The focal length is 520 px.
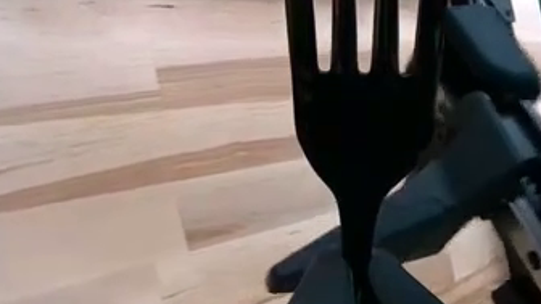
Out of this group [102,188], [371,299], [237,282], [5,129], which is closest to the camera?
[371,299]

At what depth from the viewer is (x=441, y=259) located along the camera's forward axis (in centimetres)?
44.6

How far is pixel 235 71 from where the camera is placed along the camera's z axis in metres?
0.363

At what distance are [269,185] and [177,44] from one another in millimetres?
109

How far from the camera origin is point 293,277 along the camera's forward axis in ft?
0.443

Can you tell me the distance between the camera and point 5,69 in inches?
11.21

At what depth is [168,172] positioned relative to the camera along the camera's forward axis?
1.057ft

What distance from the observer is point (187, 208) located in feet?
1.063

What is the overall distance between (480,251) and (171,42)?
0.339 meters

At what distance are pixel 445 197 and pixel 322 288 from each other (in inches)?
3.06

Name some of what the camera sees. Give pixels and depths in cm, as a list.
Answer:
- fork (364,127): 9.4 cm

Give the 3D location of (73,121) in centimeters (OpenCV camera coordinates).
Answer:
(-10.7, -1.6, 29.8)

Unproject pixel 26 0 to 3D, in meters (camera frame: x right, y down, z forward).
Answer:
(-0.130, -0.080, 0.297)

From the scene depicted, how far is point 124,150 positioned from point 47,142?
0.134ft

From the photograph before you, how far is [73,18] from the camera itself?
1.014 feet

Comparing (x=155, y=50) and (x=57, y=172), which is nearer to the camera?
(x=57, y=172)

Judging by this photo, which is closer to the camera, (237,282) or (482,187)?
(482,187)

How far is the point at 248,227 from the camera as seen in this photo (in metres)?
0.345
